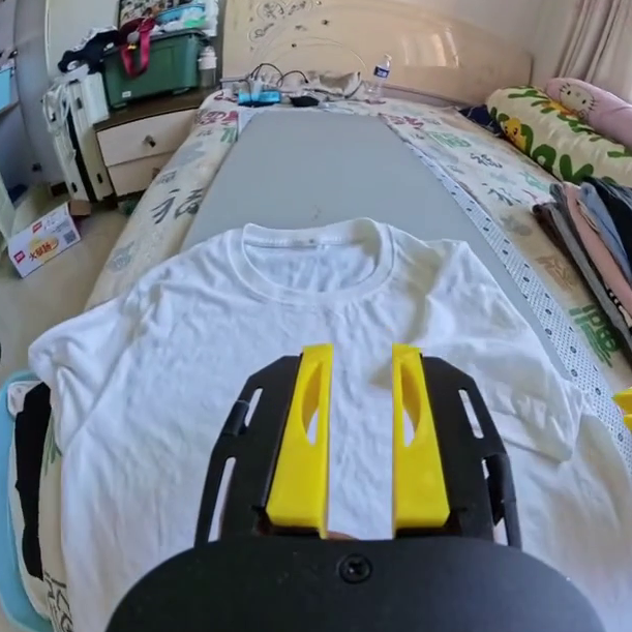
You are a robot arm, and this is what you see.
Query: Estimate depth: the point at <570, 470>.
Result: I'd say 0.201 m.
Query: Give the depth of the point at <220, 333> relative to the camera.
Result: It's 0.316 m away.
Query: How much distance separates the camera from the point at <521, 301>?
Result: The depth is 0.366 m.
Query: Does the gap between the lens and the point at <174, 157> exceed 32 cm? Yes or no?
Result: yes
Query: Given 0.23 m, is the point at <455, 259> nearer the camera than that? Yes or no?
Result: no
